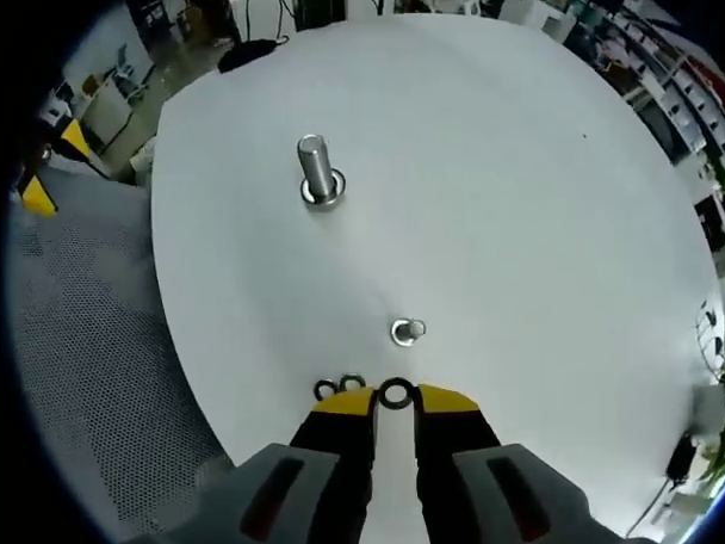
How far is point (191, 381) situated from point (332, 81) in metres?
0.378

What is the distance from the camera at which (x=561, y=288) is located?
0.185 metres

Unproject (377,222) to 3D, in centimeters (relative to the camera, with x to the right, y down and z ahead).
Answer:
(1.2, -4.1, 20.6)

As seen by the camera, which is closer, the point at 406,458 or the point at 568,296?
the point at 406,458

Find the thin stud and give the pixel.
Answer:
(407, 333)

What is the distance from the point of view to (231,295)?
0.638 feet

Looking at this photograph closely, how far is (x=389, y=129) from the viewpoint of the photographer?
23.4 cm

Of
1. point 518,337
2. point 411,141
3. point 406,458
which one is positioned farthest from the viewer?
point 411,141

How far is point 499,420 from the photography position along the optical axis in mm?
160

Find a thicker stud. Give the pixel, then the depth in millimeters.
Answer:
(317, 173), 166 millimeters

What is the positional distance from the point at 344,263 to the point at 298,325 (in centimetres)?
6.0

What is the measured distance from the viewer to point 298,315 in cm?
18.9

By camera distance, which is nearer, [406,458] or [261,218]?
[406,458]

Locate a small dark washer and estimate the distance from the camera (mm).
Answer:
(396,394), 170 mm

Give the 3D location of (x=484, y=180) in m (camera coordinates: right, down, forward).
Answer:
(0.118, -0.091, 0.215)

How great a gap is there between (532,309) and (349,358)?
16.0 centimetres

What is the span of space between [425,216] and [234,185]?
190 mm

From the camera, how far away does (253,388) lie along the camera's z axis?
17.5 cm

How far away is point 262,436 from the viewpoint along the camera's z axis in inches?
6.43

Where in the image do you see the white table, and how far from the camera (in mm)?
(520, 205), 208 mm

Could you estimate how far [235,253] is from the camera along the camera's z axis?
20.4cm
